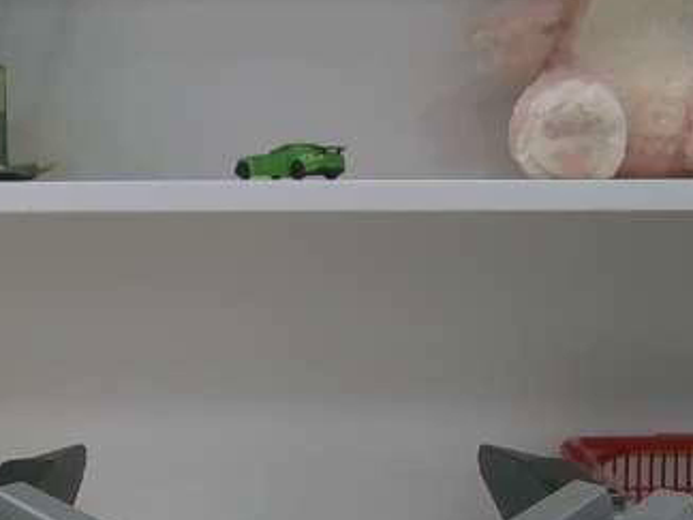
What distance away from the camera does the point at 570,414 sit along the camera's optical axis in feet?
2.565

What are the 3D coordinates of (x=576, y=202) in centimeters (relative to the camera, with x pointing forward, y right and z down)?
(51.8, 13.4, -3.4)

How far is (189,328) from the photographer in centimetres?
74.2

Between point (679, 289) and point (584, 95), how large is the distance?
30.6 cm

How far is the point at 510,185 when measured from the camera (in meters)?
0.510

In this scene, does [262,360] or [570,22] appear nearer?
[570,22]

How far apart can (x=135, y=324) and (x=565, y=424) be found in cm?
39.7

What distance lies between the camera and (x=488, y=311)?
765mm

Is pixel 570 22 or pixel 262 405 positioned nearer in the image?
pixel 570 22

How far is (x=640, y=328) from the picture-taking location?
0.780 metres

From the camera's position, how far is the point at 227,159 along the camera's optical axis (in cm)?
72.7

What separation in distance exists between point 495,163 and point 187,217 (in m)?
0.272

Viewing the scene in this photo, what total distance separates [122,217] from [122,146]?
0.062m

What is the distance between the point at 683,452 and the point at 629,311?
13.5cm

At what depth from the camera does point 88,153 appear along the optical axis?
715 millimetres

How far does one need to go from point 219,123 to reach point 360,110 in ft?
0.402

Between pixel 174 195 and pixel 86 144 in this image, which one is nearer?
pixel 174 195

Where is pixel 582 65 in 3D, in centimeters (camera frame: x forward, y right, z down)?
(62.7, 16.7, -13.9)

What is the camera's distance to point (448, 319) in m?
0.762

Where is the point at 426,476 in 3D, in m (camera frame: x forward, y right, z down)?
(0.775, 0.071, 0.196)

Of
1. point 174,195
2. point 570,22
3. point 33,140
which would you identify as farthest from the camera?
point 33,140

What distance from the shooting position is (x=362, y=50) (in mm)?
729

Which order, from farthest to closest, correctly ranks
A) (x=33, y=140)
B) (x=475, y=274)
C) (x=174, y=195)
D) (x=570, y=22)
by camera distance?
1. (x=475, y=274)
2. (x=33, y=140)
3. (x=570, y=22)
4. (x=174, y=195)
